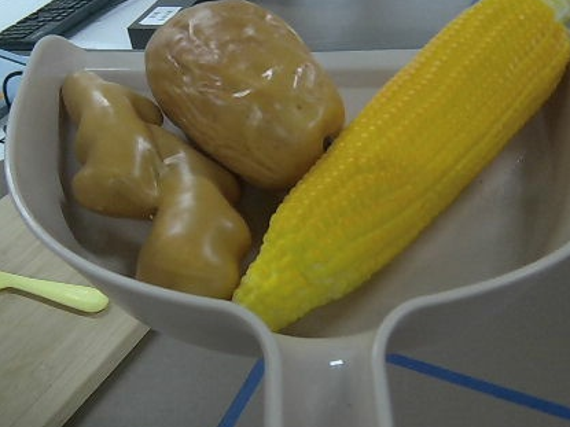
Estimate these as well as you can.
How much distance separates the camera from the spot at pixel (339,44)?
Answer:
about 88.8 cm
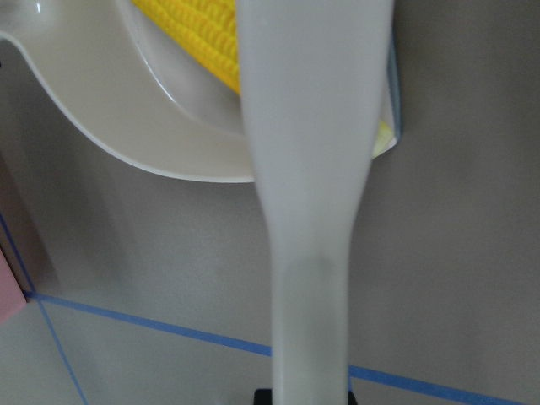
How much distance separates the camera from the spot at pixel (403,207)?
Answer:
about 20.6 cm
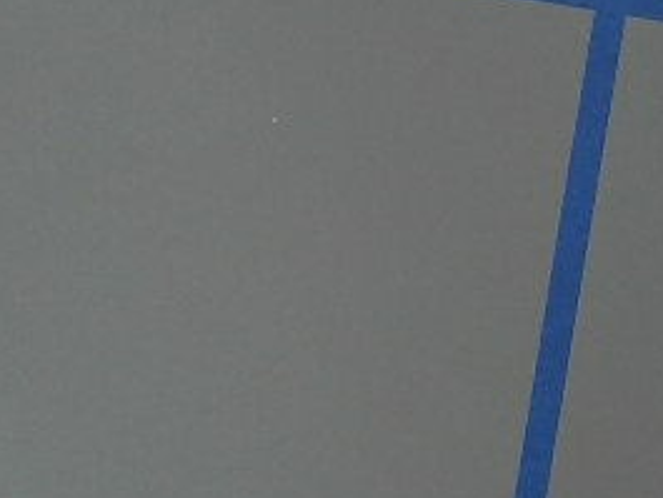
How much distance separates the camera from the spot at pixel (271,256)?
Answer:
about 36.7 cm
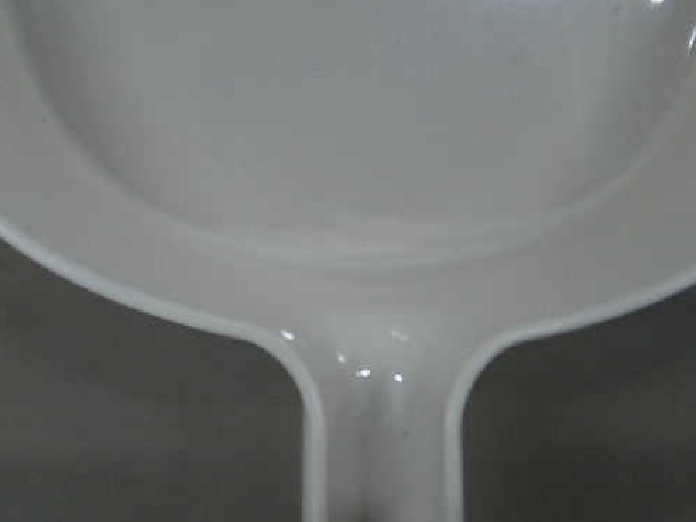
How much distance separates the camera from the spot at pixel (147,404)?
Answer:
about 19.0 cm
